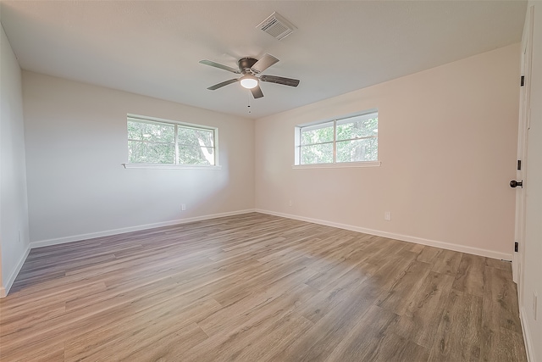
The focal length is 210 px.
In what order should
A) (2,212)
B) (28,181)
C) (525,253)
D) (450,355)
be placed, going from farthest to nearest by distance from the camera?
(28,181), (2,212), (525,253), (450,355)

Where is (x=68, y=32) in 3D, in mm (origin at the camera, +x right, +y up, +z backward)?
(-2071, 1513, -2146)

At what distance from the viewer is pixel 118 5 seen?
1815 millimetres

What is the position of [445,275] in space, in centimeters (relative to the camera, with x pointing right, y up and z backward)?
(174, -95, -211)

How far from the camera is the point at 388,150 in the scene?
3.37 m

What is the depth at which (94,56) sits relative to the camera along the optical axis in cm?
259

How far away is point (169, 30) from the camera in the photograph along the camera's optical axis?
212 cm

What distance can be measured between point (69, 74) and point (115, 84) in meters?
0.55

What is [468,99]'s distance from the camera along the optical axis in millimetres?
2658

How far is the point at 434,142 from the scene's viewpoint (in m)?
2.91

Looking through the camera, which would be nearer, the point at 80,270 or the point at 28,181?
the point at 80,270

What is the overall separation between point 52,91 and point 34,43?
1034 millimetres

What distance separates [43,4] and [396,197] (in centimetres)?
454

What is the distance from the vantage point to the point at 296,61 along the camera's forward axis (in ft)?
8.86

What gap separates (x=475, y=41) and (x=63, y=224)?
5915 mm

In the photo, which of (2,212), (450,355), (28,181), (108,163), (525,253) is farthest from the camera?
(108,163)

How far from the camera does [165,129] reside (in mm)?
4352

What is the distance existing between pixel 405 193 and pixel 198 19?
344cm

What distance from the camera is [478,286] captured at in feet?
6.27

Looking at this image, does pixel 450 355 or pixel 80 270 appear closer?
pixel 450 355

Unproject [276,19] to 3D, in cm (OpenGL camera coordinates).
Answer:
(5, 148, -192)

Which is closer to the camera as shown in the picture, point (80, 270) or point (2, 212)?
point (2, 212)

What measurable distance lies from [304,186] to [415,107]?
2.39m
